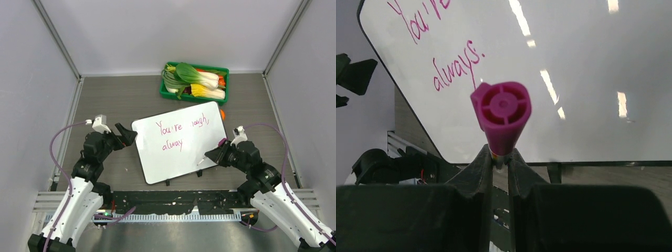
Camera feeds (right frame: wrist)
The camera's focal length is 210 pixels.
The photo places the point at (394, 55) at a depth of 315 millimeters.
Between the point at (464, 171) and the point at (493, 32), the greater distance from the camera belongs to the point at (493, 32).
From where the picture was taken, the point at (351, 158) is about 706 millimeters away.
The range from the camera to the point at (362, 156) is 472 millimeters.
